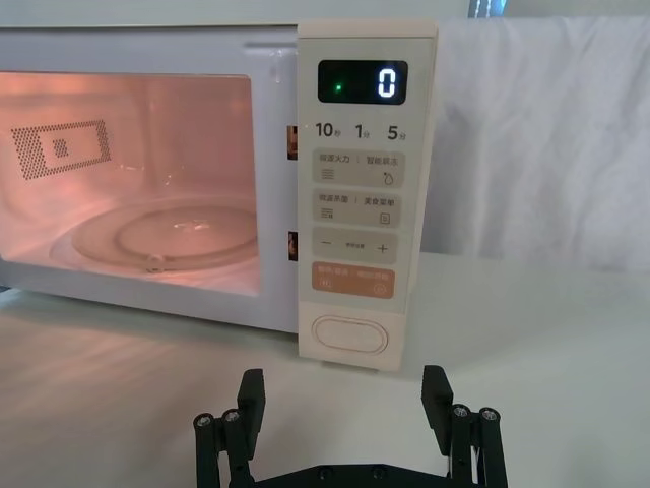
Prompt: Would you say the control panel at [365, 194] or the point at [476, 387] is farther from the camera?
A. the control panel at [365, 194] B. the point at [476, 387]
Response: B

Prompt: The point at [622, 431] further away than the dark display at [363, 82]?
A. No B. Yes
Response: B

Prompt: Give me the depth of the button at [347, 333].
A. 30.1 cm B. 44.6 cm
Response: A

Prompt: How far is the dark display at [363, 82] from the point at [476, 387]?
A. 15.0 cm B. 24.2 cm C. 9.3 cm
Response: B

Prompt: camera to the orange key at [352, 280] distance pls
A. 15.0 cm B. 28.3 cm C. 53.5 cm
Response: B

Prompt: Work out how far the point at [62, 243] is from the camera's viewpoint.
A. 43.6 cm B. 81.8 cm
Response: A

